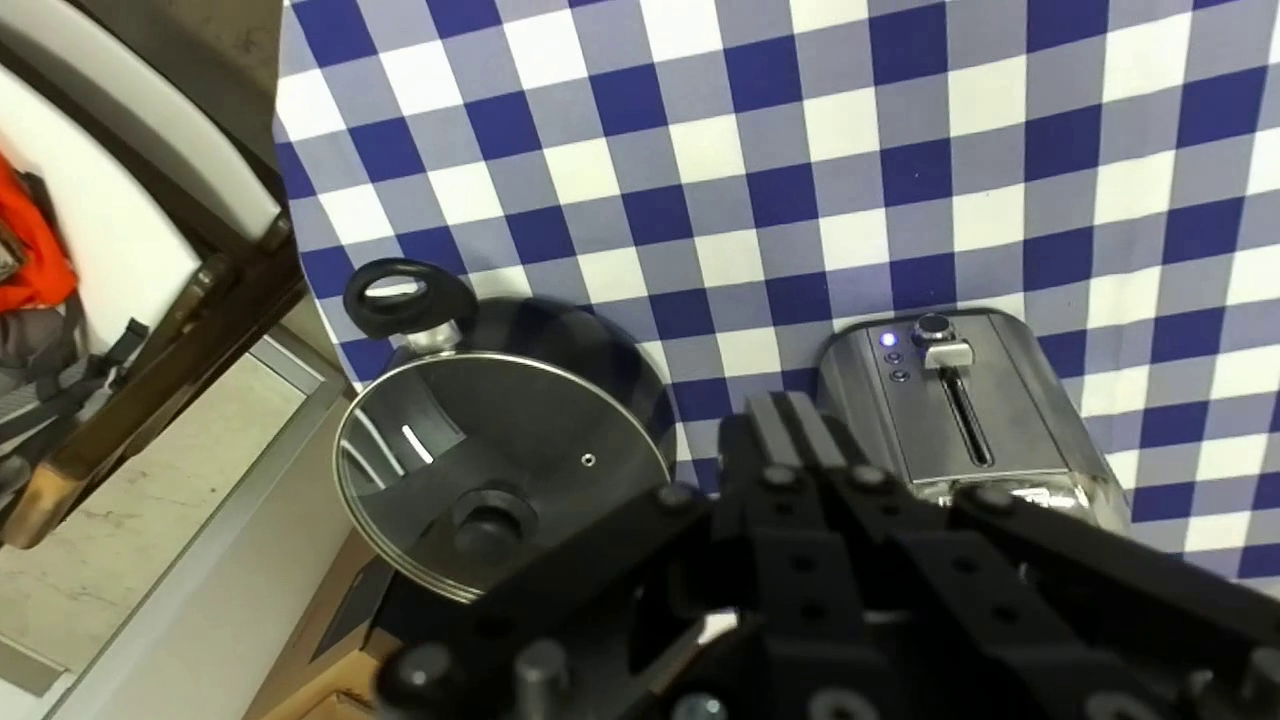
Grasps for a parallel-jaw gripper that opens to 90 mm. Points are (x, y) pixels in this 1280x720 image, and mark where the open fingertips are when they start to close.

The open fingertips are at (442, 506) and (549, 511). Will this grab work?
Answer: No

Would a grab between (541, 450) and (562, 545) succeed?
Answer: No

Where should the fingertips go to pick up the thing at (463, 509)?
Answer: [[483, 468], [520, 557]]

